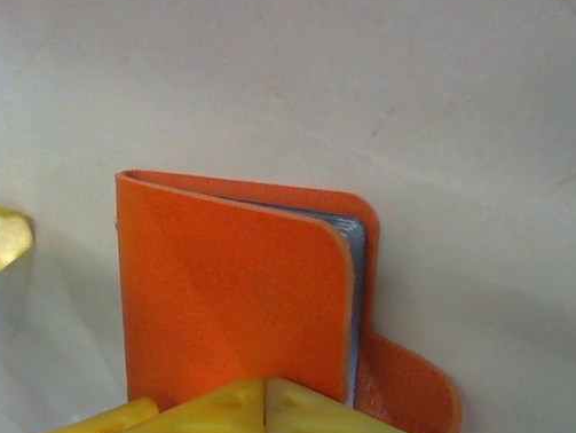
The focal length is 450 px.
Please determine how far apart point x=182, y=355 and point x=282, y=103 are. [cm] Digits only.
6.6
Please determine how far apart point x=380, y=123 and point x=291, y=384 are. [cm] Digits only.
5.3
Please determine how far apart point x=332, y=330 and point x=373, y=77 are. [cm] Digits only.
4.9
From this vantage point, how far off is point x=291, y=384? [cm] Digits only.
8.5
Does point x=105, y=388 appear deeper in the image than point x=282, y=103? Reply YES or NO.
YES
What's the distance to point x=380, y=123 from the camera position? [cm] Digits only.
9.0
